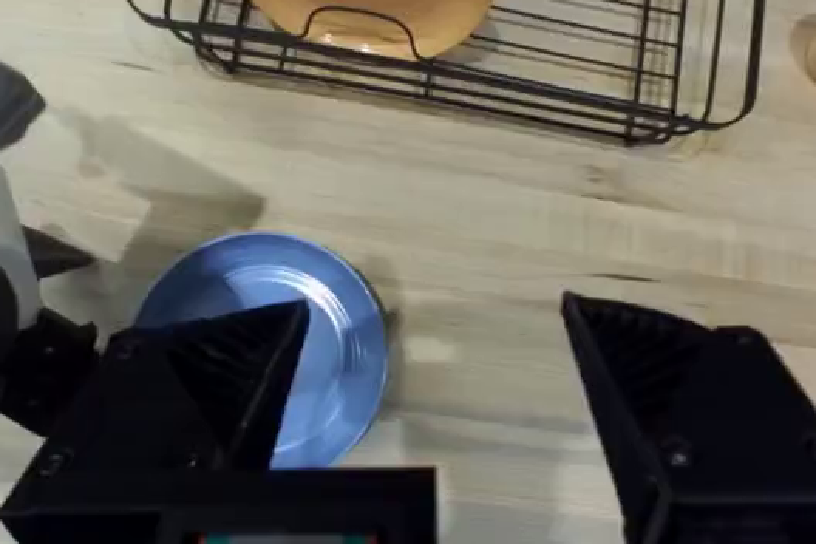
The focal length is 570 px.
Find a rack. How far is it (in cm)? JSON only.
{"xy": [625, 64], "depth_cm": 45.9}
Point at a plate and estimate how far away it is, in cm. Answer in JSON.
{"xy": [251, 271], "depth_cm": 41.1}
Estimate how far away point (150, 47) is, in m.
0.430
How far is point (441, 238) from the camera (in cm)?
43.0
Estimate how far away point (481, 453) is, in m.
0.414
